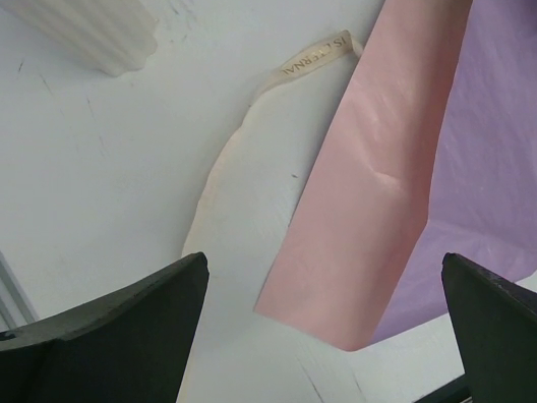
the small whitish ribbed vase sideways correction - left: 17.5 cm
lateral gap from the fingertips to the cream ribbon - left: 10.9 cm
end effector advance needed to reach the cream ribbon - 20.6 cm
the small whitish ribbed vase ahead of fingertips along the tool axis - 22.1 cm
